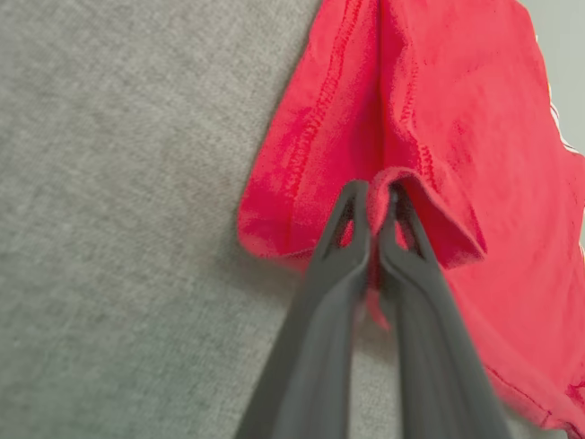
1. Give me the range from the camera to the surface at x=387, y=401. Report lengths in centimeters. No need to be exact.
17
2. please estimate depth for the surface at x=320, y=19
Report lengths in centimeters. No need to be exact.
14
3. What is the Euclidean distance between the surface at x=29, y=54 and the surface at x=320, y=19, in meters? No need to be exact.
0.09
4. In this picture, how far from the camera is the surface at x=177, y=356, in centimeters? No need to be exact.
11
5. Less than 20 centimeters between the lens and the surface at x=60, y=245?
yep
